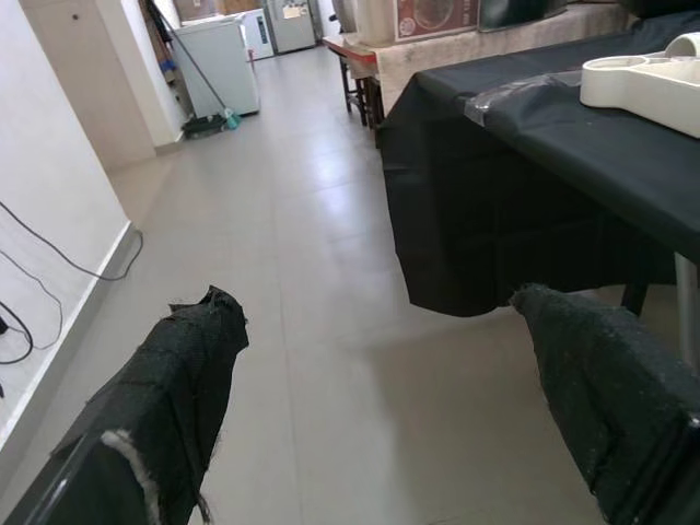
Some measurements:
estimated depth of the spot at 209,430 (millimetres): 80
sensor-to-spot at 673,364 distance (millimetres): 65
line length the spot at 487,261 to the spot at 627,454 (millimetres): 876
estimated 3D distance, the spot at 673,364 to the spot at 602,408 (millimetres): 13
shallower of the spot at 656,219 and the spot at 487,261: spot at 656,219
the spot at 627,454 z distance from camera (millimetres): 68
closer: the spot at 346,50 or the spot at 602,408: spot at 602,408
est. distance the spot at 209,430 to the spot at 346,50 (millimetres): 1230
